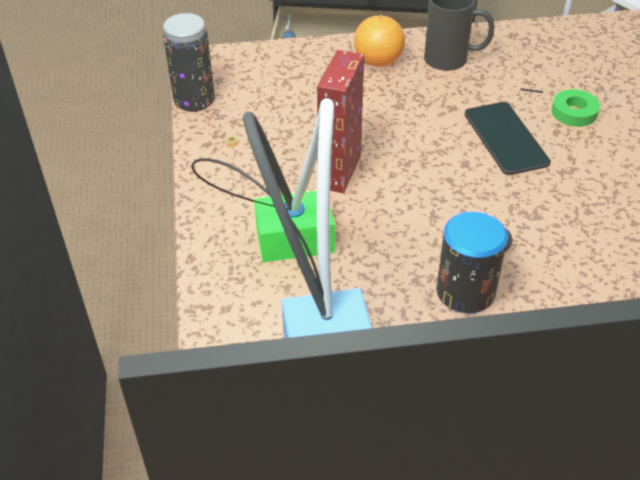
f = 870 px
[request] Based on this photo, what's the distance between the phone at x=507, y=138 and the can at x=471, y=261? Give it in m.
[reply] 0.35
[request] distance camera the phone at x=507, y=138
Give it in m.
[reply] 1.28
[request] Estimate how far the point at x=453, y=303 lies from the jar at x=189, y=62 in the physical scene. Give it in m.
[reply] 0.54
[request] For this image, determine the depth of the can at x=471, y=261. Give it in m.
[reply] 0.99
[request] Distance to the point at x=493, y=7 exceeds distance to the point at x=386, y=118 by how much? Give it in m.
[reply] 1.91
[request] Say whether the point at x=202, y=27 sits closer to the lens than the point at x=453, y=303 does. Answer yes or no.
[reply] No
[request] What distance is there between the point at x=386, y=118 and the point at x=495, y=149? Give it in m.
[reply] 0.18
